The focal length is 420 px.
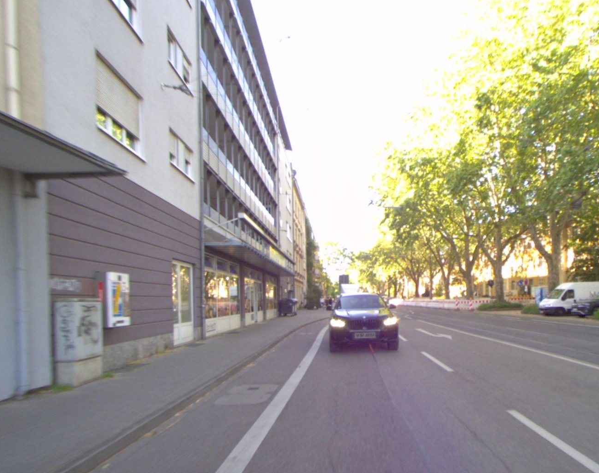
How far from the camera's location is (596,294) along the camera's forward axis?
25.5m

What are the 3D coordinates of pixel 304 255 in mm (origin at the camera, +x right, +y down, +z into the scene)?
(1151, 2668, 57517)

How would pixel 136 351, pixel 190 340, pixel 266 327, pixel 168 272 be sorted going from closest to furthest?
1. pixel 136 351
2. pixel 168 272
3. pixel 190 340
4. pixel 266 327

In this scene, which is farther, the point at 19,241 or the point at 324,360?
the point at 324,360

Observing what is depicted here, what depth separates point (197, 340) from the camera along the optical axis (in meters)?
13.6

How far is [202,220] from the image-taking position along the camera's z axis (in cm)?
1459

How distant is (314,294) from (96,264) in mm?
45105

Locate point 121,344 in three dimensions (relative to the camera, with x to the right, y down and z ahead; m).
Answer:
(-3.56, 2.28, 9.06)

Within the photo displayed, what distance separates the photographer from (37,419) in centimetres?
570

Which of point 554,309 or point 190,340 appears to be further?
point 554,309

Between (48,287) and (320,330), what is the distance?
49.3 feet

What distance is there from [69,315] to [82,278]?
1189mm

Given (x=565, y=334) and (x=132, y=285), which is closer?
(x=132, y=285)

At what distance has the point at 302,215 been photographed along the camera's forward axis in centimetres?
5947

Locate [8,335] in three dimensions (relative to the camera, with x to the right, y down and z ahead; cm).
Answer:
(-384, 138, 619)

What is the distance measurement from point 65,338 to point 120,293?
177 centimetres

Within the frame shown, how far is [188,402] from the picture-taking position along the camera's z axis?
6.62 metres

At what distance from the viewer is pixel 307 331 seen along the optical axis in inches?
804

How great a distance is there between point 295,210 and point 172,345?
36575 mm

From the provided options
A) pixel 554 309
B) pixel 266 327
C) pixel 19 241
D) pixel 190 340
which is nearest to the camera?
pixel 19 241

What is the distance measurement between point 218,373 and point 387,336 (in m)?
4.69

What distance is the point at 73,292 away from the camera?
7717 mm

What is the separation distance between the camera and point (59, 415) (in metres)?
5.91
